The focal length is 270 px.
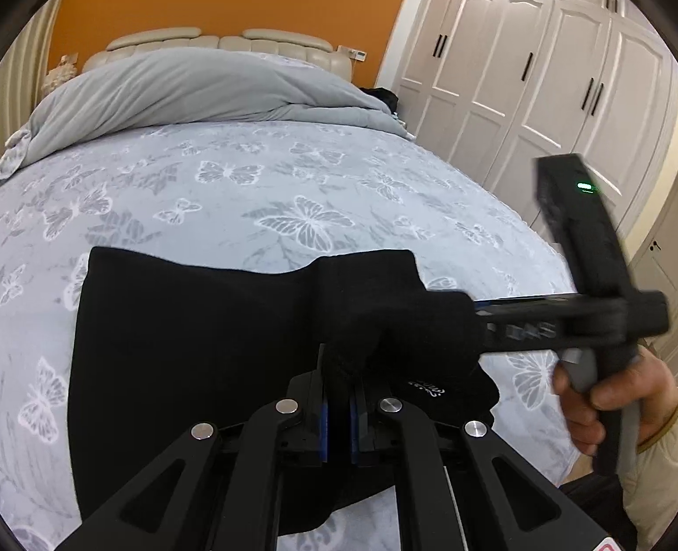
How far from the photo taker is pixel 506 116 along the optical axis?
1150mm

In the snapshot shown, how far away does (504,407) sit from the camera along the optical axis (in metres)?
0.21

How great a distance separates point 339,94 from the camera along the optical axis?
970 millimetres

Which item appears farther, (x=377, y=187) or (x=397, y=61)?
(x=397, y=61)

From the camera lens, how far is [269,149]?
1.862ft

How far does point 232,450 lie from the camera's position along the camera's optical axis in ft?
0.20

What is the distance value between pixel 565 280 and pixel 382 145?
2.336 ft

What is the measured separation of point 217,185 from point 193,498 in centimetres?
43.1

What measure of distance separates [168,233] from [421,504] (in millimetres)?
340

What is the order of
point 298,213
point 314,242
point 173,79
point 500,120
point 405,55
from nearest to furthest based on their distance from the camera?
point 314,242 → point 298,213 → point 173,79 → point 500,120 → point 405,55

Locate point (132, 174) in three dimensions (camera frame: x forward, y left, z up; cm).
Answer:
(36.9, 37.5, 18.9)

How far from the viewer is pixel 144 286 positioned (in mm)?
184

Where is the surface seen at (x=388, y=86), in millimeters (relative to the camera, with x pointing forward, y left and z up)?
(1907, -424, 1626)

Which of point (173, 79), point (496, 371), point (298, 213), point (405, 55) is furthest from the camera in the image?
point (405, 55)

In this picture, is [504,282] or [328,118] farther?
[328,118]

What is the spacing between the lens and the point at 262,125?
74.9 cm

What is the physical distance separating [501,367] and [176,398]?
306 mm

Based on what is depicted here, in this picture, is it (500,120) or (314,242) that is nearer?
(314,242)

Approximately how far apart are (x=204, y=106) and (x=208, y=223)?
0.61 meters

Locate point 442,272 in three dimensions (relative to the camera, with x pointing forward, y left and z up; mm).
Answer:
(353, -140, 4)

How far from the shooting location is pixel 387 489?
0.14 meters

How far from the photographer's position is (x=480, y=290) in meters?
0.35

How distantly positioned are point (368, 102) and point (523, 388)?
1292mm
